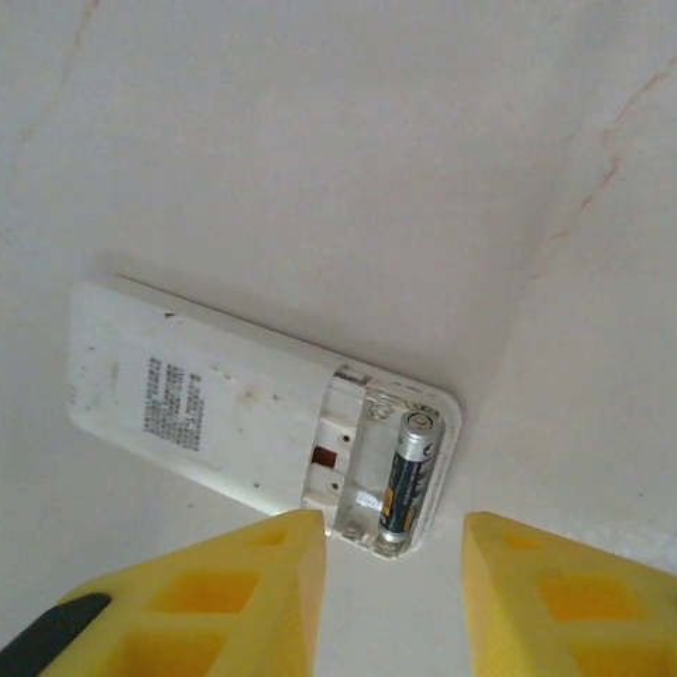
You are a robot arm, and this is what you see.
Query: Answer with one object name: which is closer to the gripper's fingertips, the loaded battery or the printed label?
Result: The loaded battery
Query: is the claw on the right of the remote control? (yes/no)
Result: Yes
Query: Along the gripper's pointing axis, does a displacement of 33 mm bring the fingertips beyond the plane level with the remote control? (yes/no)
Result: No
